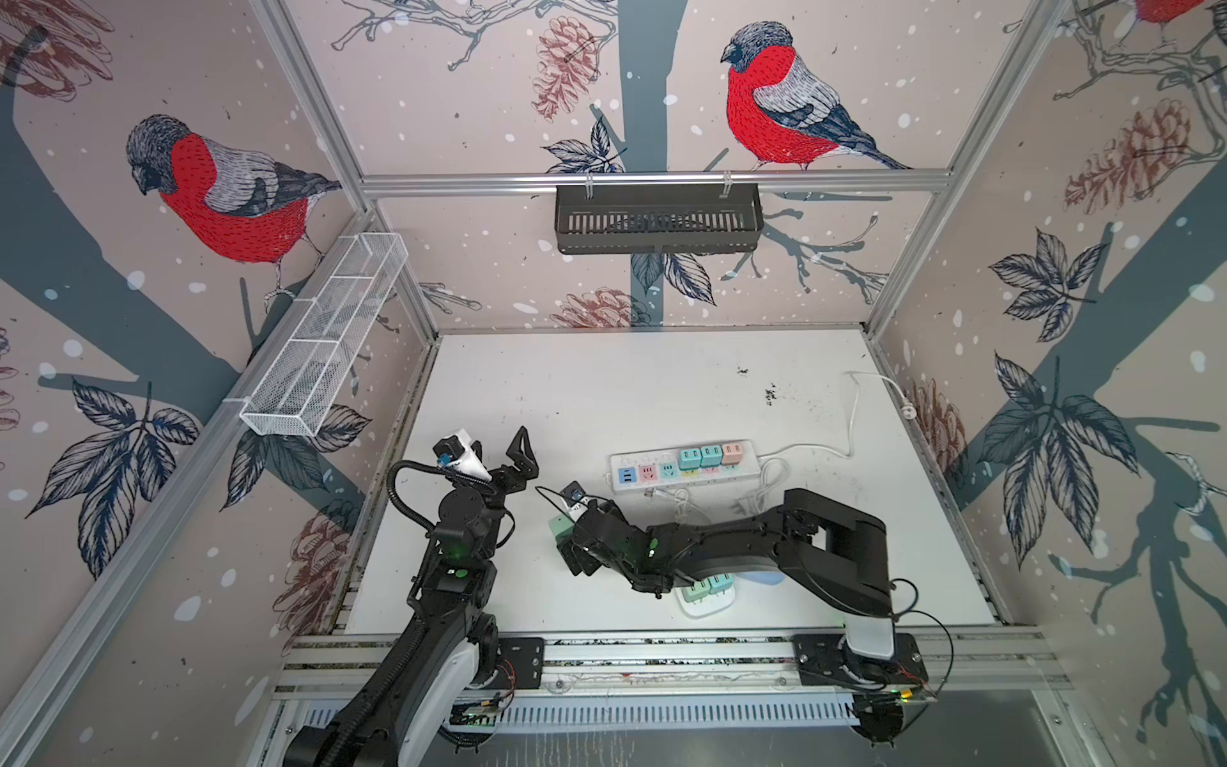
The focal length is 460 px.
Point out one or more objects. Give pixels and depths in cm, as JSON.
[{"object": "black wire basket", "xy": [591, 220], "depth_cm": 95.6}, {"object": "aluminium base rail", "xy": [616, 659], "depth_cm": 76.5}]
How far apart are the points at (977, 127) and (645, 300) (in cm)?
74.7
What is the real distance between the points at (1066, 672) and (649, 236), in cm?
106.6
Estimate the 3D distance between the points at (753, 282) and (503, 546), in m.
0.84
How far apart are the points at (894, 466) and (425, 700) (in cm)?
93.4
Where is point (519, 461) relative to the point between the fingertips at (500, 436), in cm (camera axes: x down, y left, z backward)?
2.8, -5.1, 8.1
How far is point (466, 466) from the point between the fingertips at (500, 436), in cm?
10.8
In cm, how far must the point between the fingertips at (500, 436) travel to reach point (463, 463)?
12.3
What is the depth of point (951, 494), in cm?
98.2
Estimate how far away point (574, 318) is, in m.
1.26
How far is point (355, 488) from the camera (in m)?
0.96
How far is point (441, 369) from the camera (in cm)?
116.9
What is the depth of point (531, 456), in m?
0.77
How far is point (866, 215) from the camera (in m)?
1.03
